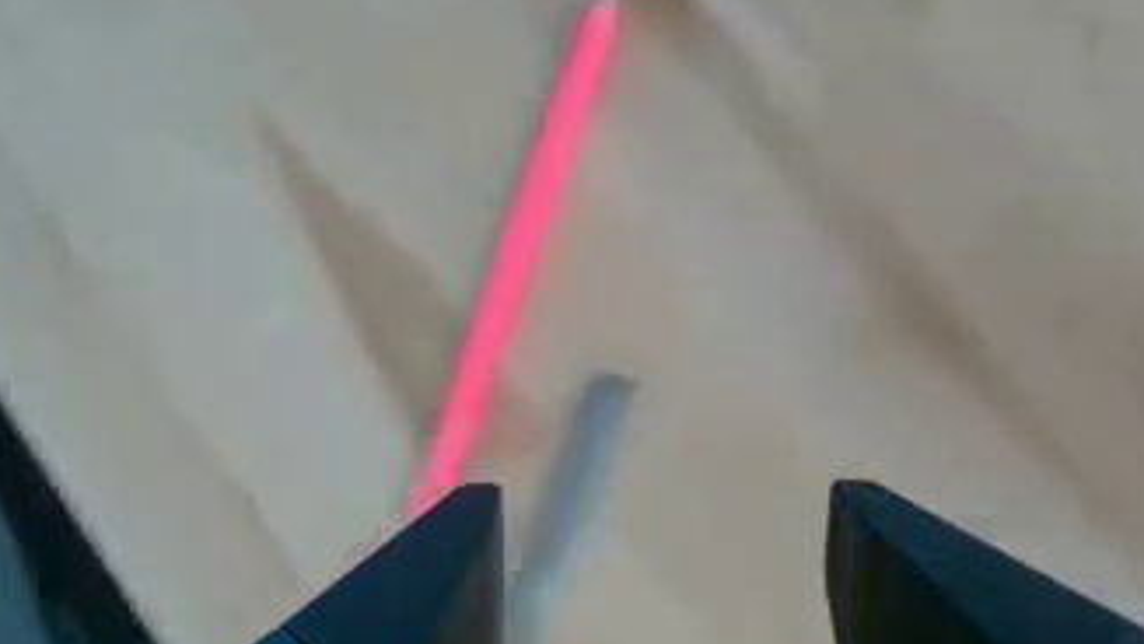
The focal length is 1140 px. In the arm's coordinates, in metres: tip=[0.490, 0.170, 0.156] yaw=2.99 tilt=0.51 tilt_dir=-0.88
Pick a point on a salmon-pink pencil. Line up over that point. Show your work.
Salmon-pink pencil: at (554, 159)
Spot straight below the gripper: (889, 402)
Offset right in the image ~ -0.076 m
Offset up in the image ~ 0.056 m
Image right, in the arm's axes = (cos(yaw), sin(yaw)) = (cos(2.99), sin(2.99)) = (-0.989, 0.151)
Image up, in the arm's axes = (-sin(yaw), cos(yaw)) = (-0.151, -0.989)
Move = offset right * image right + offset up * image up = -0.076 * (-0.989, 0.151) + 0.056 * (-0.151, -0.989) = (0.067, -0.067) m
New position = tip + move = (0.490, 0.170) + (0.067, -0.067) = (0.557, 0.103) m
Distance to move = sqrt(0.067**2 + (-0.067)**2) = 0.095 m
Lined up to begin with (within 0.02 m)? 0.095 >= 0.02, so no
